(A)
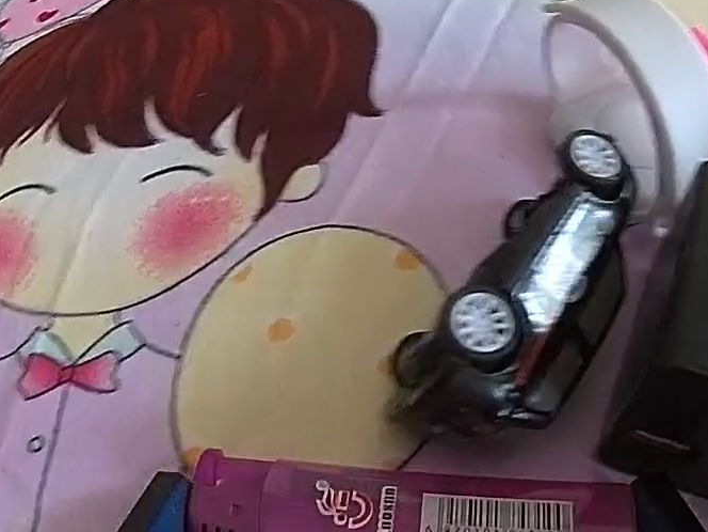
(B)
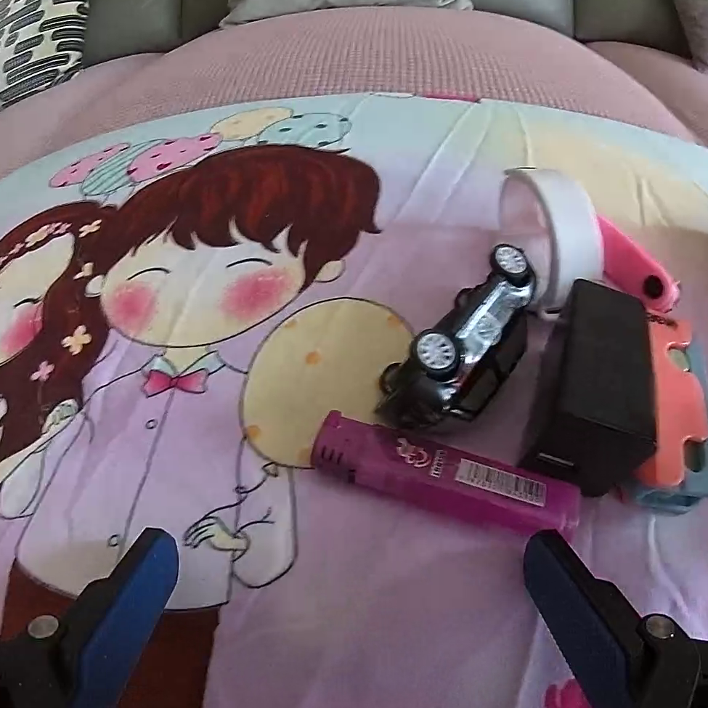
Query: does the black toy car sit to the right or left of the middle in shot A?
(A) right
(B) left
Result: A
